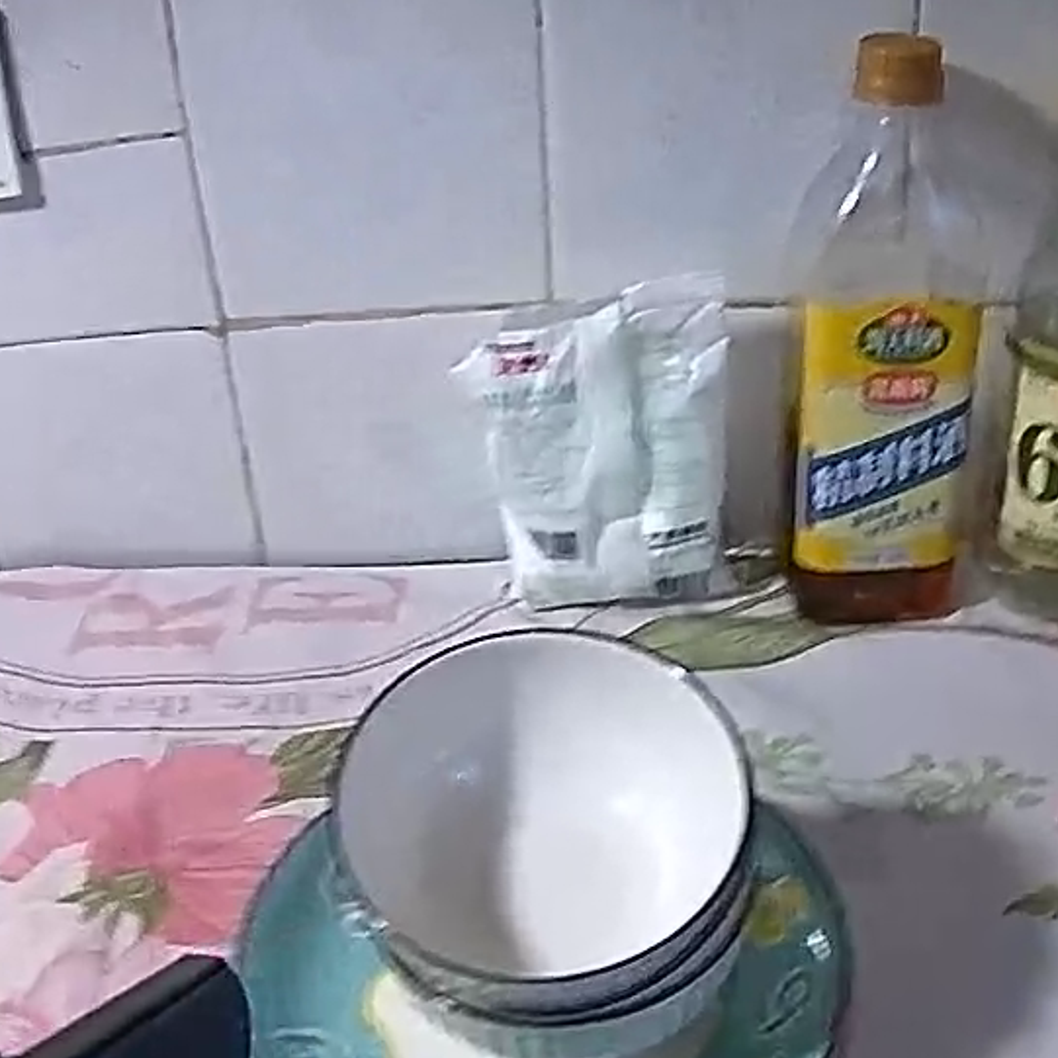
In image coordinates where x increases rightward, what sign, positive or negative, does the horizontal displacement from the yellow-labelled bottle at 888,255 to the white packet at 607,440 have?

negative

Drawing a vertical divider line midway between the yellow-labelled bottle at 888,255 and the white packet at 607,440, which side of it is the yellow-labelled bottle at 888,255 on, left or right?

right

